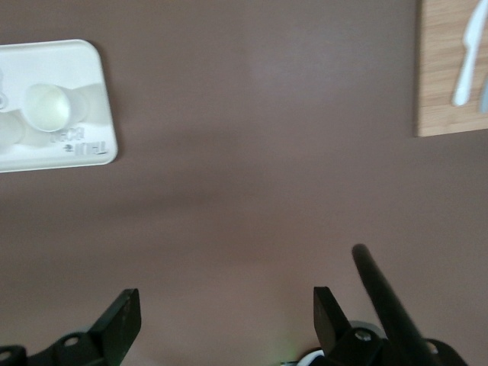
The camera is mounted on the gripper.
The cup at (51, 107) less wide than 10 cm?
yes
